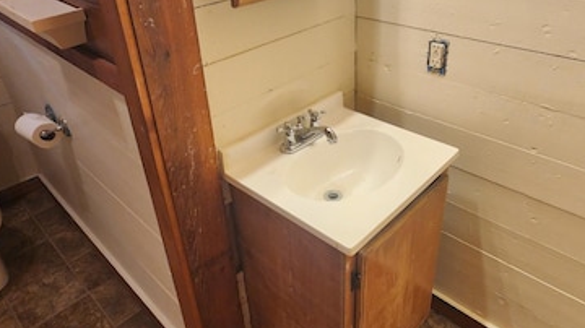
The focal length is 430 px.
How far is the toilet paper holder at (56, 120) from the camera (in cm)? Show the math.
Edges: (44, 105), (71, 137)
True size ≈ 15.0 cm
Size in pixels = sqrt((71 - 44)^2 + (137 - 105)^2) = 42 px
Distance = focal length * true size / size in pixels = 430 * 15.0 / 42 = 153.6 cm
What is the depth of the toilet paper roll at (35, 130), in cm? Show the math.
Edges: (17, 118), (58, 142)
True size ≈ 16.4 cm
Size in pixels = sqrt((58 - 17)^2 + (142 - 118)^2) = 48 px
Distance = focal length * true size / size in pixels = 430 * 16.4 / 48 = 146.9 cm
